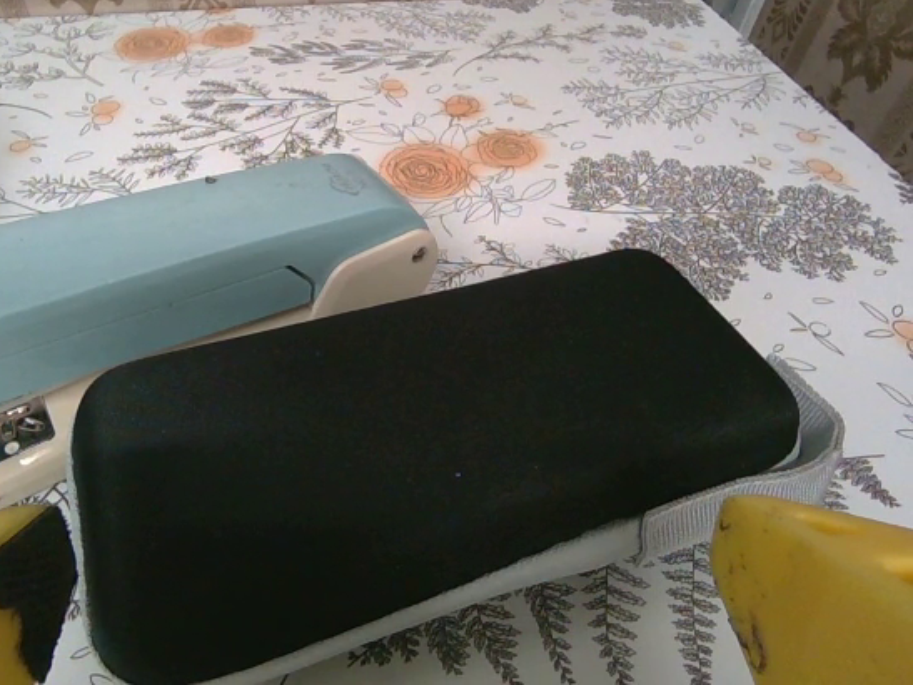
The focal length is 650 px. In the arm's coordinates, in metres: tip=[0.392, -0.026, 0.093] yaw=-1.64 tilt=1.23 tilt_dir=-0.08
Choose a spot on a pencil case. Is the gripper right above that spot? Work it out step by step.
Pencil case: at (429, 436)
Where the gripper would land: (386, 651)
Error right in the image ≈ 0.010 m
Error up in the image ≈ 0.038 m
Image right, in the arm's axes = (cos(yaw), sin(yaw)) = (cos(-1.64), sin(-1.64)) = (-0.069, -0.998)
Image up, in the arm's axes = (-sin(yaw), cos(yaw)) = (0.998, -0.069)
Move = error right × image right + error up × image up = 0.010 × (-0.069, -0.998) + 0.038 × (0.998, -0.069) = (0.037, -0.013) m
Goal = tip + move = (0.392, -0.026) + (0.037, -0.013) = (0.429, -0.039) m
Length of the move = √(0.037² + (-0.013)²) = 0.039 m
Lined up (within 0.02 m)? 0.039 ≥ 0.02, so no
